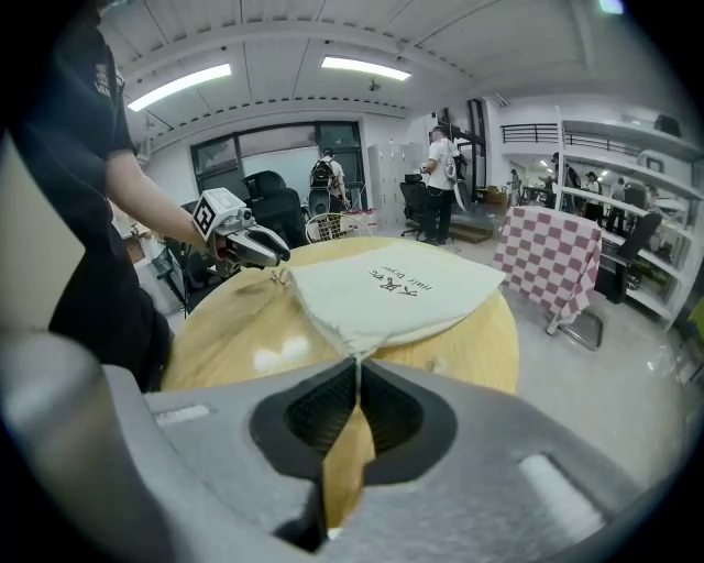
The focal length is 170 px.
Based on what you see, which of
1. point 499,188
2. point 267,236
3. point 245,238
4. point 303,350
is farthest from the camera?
point 499,188

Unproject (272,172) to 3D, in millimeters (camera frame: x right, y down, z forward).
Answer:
(-544, -687, 917)

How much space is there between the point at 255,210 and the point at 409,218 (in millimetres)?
2532

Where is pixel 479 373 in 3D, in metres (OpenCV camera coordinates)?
(0.115, 0.089, 0.121)

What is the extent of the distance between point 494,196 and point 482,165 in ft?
4.631

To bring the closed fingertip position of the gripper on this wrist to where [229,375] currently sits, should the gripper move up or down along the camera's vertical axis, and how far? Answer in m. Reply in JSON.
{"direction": "down", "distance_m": 0.068}

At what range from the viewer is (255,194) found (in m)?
0.972

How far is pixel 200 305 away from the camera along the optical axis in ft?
0.983

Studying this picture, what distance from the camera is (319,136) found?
3.000m

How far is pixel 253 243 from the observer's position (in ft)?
0.854

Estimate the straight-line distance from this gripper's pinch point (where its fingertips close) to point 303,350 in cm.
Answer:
10.6

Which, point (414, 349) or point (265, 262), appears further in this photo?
point (265, 262)

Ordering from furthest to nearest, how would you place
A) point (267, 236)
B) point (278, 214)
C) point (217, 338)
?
point (278, 214) → point (267, 236) → point (217, 338)

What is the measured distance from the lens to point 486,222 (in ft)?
8.774

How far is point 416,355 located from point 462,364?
1.83 inches

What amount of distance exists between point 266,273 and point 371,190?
3826 millimetres

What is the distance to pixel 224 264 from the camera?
0.279m

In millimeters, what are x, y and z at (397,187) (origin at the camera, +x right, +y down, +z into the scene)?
(919, -1967, 3339)

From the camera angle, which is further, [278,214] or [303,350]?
[278,214]

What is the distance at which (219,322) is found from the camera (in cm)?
24.5

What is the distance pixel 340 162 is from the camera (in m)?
3.405

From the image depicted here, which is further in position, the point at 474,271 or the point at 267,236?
the point at 267,236

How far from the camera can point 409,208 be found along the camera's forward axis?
277.9 cm

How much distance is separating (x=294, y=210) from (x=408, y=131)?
425.0 cm

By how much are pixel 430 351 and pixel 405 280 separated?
0.453ft

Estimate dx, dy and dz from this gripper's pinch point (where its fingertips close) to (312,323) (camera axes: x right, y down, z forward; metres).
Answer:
(-0.052, 0.012, 0.117)

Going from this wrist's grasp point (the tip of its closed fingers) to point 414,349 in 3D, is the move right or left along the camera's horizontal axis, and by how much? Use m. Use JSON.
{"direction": "right", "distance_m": 0.069}
